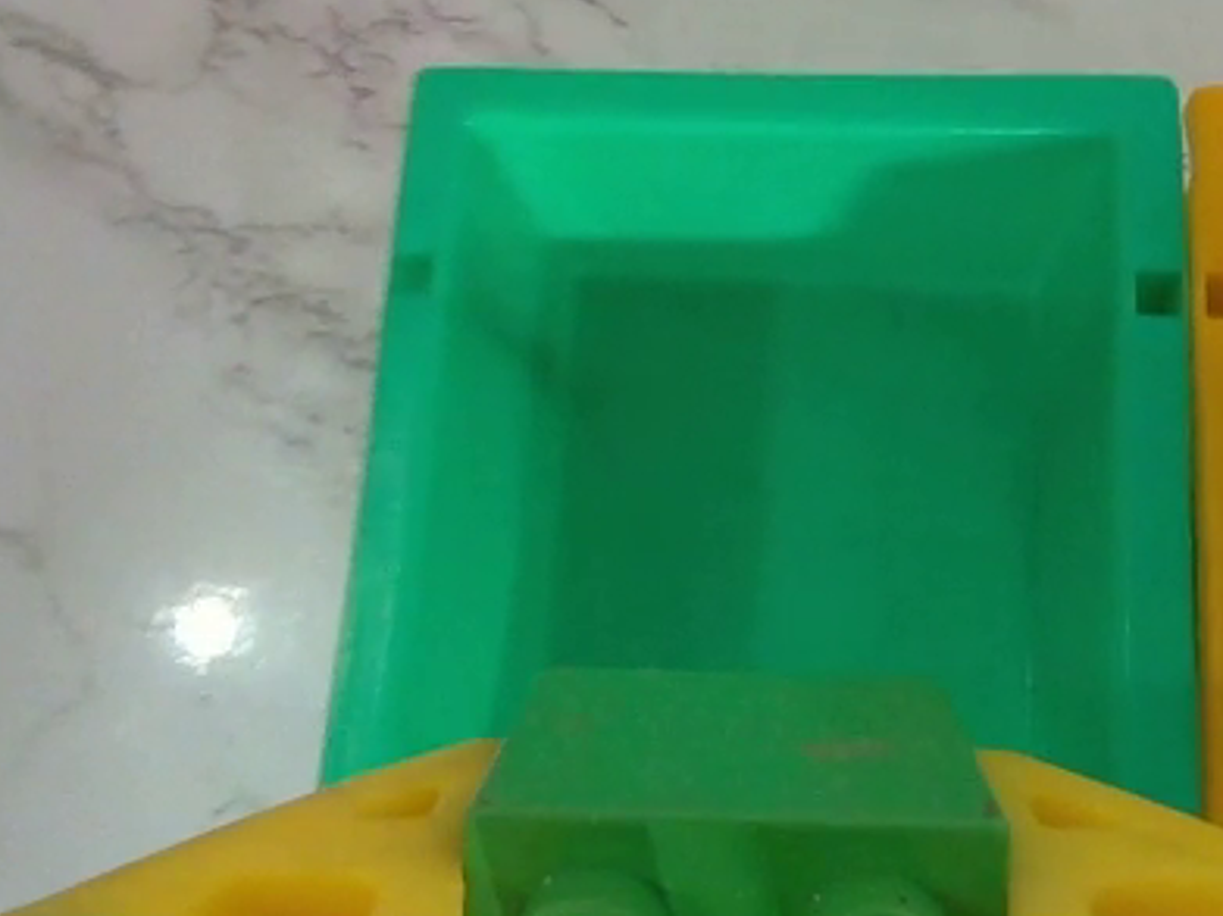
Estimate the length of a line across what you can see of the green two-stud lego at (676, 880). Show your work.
True span ≈ 3.1 cm
Edge pixels: (467, 880), (1005, 880)
Span in pixels = 1005 - 467 = 538 px
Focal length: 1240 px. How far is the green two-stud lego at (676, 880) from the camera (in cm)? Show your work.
Distance = focal length × true span / span in pixels = 1240 × 3.1 / 538 = 7.1 cm
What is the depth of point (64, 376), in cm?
27.5
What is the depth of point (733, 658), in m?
0.24
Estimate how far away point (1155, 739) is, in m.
0.16
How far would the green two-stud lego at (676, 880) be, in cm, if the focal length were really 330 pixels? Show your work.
Distance = focal length × true span / span in pixels = 330 × 3.1 / 538 = 1.9 cm
